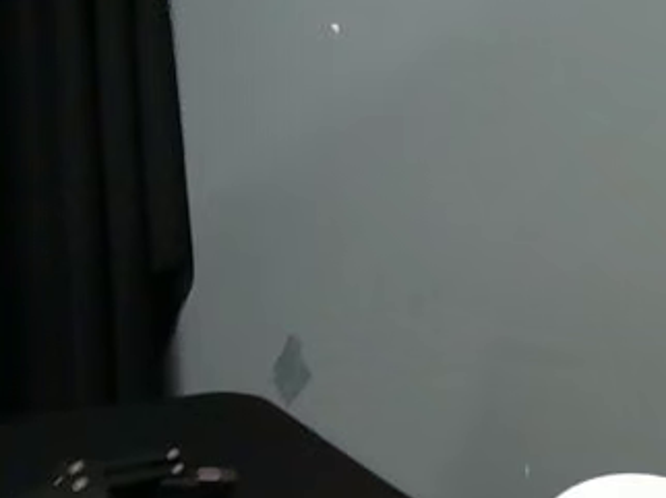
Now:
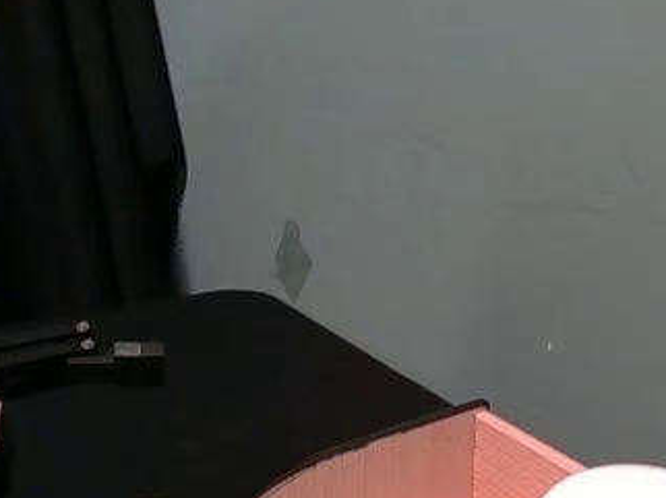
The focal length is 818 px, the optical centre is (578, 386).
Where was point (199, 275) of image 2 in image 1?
[195, 376]
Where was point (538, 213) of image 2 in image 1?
[526, 359]
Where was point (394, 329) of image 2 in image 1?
[384, 441]
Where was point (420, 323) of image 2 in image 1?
[411, 438]
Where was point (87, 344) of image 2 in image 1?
[177, 469]
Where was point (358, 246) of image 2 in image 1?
[358, 366]
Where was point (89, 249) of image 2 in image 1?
[96, 345]
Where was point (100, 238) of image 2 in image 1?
[106, 336]
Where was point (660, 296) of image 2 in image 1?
[626, 438]
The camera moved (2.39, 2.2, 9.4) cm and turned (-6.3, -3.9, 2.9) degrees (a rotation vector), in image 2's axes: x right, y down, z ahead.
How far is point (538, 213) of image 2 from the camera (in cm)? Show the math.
Same point in image 1: (526, 359)
Lens distortion: small
Without the rotation = (526, 359) rotated by (6.3, 3.9, -2.9) degrees = (578, 270)
Parallax in y = 270 - 213 = 57 px
Pixels from centre = 270 - 386 = -116 px
Depth = (focal length * move down - pixels from centre * move ahead) / parallax = (818 * 2.2 - (-116) * 9.4) / 57 = (1799.6 - (-1090.4)) / 57 = 2890 / 57 = 50.7 cm
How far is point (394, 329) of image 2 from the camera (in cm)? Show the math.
Same point in image 1: (384, 441)
Lens distortion: small
Without the rotation = (384, 441) rotated by (6.3, 3.9, -2.9) degrees = (443, 359)
Parallax in x = 443 - 394 = 49 px
Pixels from centre = 443 - 578 = -135 px
Depth = (focal length * move right - pixels from centre * move ahead) / parallax = (818 * 2.39 - (-135) * 9.4) / 49 = (1955.02 - (-1269)) / 49 = 3224.02 / 49 = 65.8 cm
